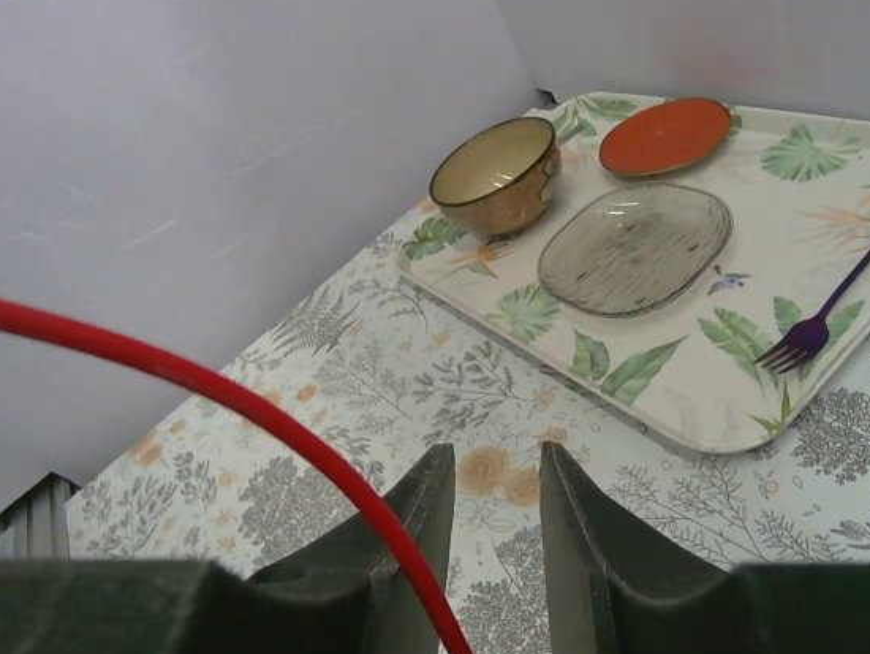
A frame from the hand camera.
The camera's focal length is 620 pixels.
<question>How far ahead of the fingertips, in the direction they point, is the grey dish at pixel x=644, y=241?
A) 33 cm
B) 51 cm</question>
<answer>A</answer>
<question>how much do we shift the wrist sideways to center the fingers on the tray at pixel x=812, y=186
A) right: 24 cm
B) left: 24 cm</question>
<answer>A</answer>
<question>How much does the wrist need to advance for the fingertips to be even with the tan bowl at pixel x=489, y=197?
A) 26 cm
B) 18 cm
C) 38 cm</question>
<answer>C</answer>
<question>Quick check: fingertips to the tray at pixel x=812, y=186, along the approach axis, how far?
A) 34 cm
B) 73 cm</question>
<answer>A</answer>
